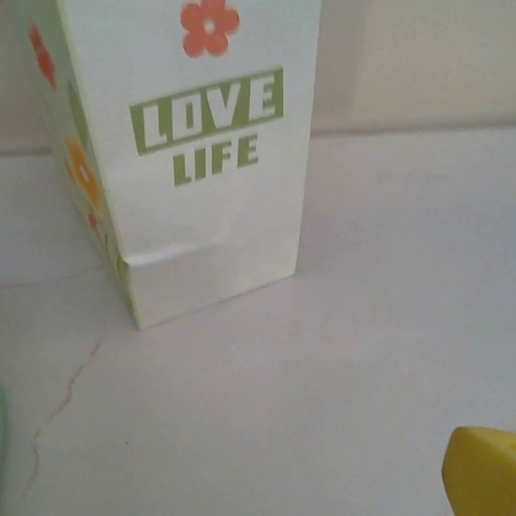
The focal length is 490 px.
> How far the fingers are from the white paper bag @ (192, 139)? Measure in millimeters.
162 mm away.
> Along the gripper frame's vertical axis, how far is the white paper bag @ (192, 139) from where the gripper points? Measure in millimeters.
Move the gripper 31 mm up.
